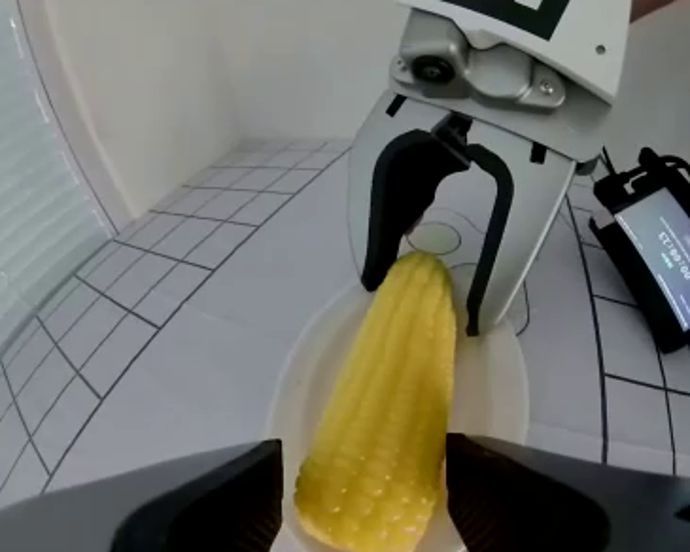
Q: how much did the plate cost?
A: can't tell from the photo
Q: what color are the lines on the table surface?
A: the lines on the table surface are black.
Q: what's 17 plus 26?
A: 17 plus 26 is 43.
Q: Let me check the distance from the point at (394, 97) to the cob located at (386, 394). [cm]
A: 13.3 centimetres.
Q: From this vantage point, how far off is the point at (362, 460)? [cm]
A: 6.4 centimetres.
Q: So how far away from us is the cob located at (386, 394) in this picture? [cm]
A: 7.7 centimetres.
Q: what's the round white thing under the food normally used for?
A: holding or serving food
